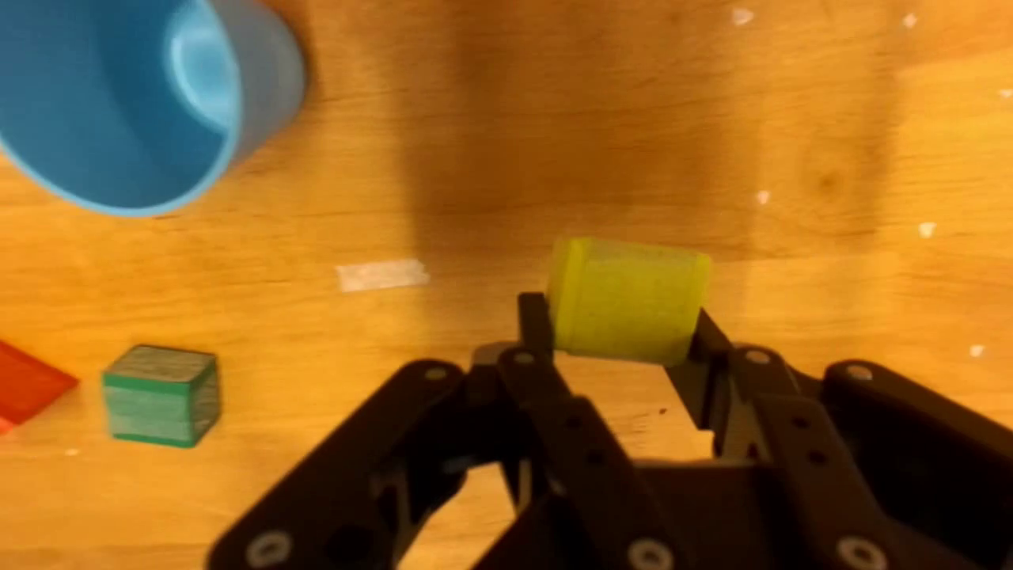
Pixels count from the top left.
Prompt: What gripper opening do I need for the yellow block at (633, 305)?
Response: roughly 3.8 centimetres

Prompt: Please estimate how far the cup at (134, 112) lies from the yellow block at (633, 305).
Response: roughly 21.1 centimetres

